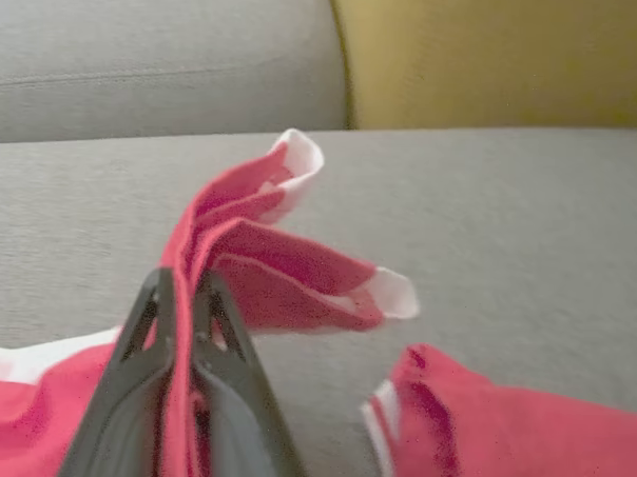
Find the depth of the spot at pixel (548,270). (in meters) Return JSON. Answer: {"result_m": 0.276}
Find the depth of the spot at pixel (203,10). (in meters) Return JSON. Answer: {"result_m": 0.456}
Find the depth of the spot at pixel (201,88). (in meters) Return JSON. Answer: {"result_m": 0.439}
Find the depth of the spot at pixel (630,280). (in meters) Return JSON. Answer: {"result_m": 0.279}
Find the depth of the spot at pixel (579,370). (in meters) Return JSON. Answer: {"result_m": 0.239}
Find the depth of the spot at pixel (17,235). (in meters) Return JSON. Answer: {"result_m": 0.248}
